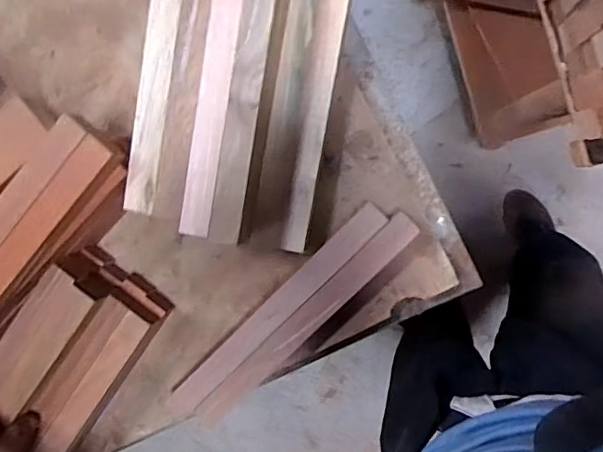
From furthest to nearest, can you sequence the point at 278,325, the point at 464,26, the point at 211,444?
the point at 211,444 > the point at 464,26 > the point at 278,325

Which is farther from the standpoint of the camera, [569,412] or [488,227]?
[488,227]

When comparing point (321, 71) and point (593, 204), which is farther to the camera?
point (593, 204)

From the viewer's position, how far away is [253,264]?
0.61 metres

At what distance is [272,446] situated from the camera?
140.5cm

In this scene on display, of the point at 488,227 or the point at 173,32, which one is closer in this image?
the point at 173,32

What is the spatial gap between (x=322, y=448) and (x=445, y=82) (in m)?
0.97

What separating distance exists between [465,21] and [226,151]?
73.9 centimetres

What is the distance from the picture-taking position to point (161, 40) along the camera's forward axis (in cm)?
50.3

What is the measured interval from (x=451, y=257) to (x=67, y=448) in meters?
0.48

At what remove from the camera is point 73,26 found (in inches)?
24.19

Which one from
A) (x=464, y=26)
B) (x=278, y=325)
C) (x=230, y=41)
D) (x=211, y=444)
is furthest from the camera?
(x=211, y=444)

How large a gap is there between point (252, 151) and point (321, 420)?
1.04 metres

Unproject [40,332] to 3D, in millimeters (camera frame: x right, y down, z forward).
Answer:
(-270, 110, 558)

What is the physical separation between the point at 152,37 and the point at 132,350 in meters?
0.32

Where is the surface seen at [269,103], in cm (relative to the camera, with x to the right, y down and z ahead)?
(-3.3, -12.8, 55.7)

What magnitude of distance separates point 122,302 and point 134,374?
4.52 inches

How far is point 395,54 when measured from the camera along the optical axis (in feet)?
4.05

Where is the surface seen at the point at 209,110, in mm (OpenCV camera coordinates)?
(-87, -110, 507)

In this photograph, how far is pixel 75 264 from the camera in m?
0.57

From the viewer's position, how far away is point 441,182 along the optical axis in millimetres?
1274

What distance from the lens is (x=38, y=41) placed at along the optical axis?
61.3 centimetres

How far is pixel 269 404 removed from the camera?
1.37 metres
